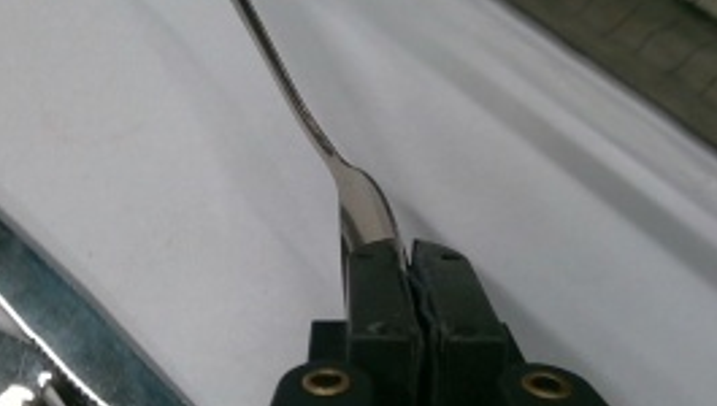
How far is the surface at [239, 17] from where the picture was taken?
7 in.
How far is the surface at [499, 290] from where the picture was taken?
5 in.
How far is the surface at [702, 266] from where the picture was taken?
5 in.
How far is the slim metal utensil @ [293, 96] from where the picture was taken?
7 in.
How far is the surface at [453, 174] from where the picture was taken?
6 in.
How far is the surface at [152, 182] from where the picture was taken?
6 in.
